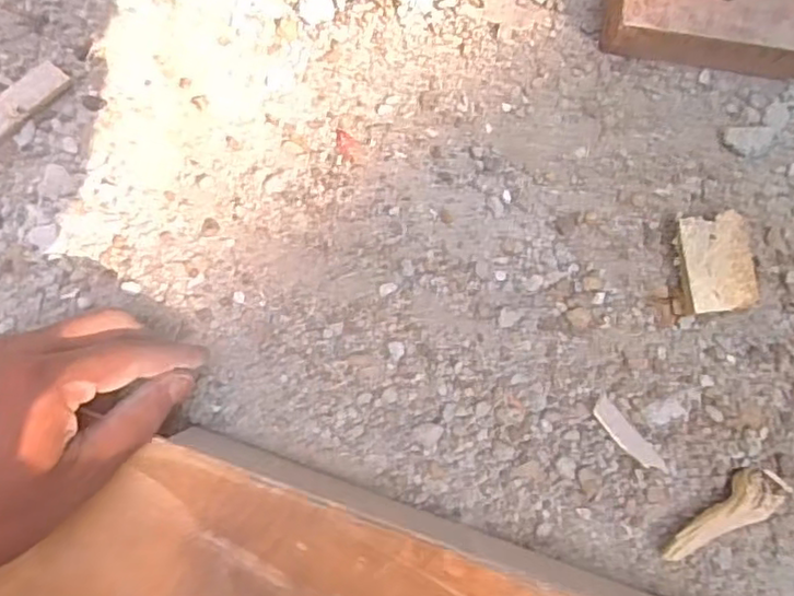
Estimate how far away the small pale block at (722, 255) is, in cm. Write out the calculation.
Edges: (718, 213), (732, 311)
Actual size: about 5.8 cm
Apparent size = sqrt((732 - 718)^2 + (311 - 213)^2) = 99 px
Focal length: about 690 px
Depth = focal length * actual size / apparent size = 690 * 5.8 / 99 = 40.4 cm
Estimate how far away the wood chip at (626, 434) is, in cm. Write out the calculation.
Edges: (597, 399), (665, 473)
Actual size: about 5.5 cm
Apparent size = sqrt((665 - 597)^2 + (473 - 399)^2) = 100 px
Depth = focal length * actual size / apparent size = 690 * 5.5 / 100 = 38.0 cm
